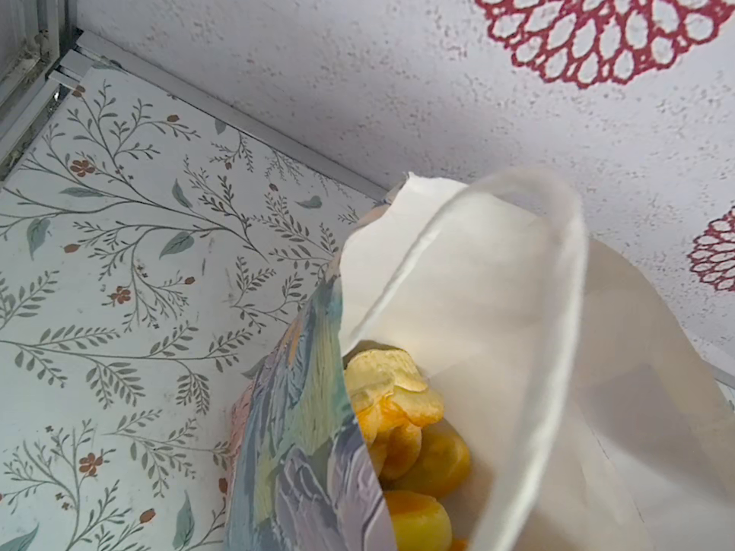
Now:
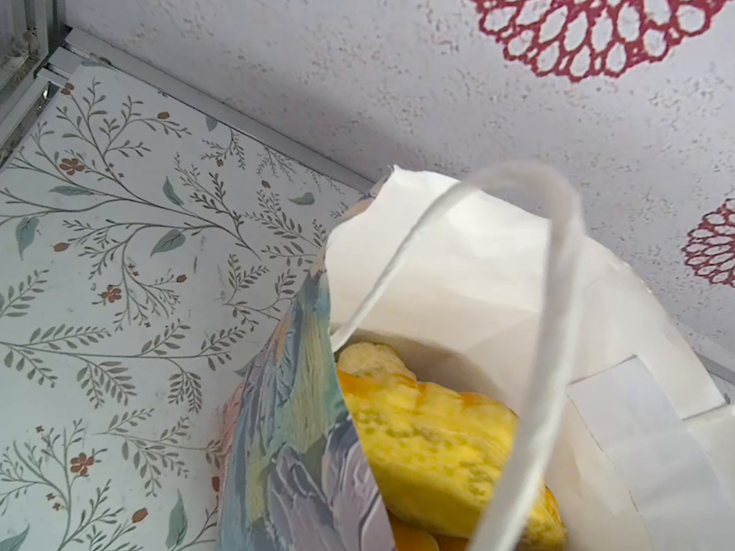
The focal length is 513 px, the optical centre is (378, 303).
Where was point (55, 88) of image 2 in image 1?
[67, 90]
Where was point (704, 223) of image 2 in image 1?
[710, 229]
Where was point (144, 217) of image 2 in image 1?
[154, 219]
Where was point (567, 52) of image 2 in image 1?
[575, 58]
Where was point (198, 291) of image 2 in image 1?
[206, 293]
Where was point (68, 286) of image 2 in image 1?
[78, 287]
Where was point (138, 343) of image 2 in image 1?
[146, 344]
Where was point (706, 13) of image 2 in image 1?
[714, 21]
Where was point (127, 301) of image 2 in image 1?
[136, 302]
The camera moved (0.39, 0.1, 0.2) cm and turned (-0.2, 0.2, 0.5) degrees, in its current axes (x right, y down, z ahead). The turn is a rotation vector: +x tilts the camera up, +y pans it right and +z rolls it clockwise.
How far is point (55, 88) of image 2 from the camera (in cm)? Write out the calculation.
In image 1: (67, 90)
Lens distortion: small, but non-square pixels can throw off triangulation
Depth by eye ~ 42.7 cm
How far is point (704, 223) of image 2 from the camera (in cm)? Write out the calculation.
In image 1: (710, 229)
Lens distortion: small
Without the rotation = (710, 229) rotated by (0.2, -0.2, -0.5) degrees = (707, 224)
Shift in x = 707 - 704 = 3 px, too small to triangulate
Depth by eye ~ 54.6 cm
